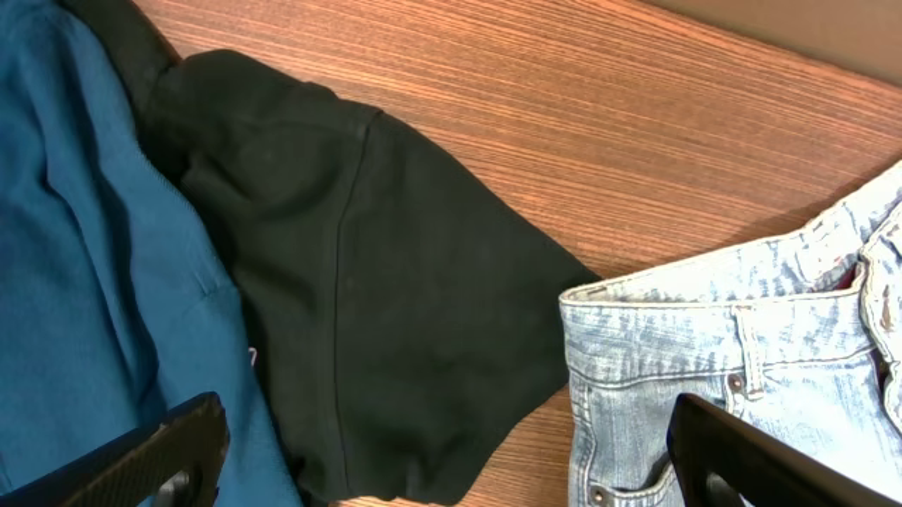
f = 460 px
Which side of the image is free of the pale denim shorts at pixel (734, 326), left or right?
Answer:
left
Suppose the picture is rotated 270 degrees clockwise. Is the pale denim shorts at pixel (734, 326) then in the top or bottom half?
Answer:
top
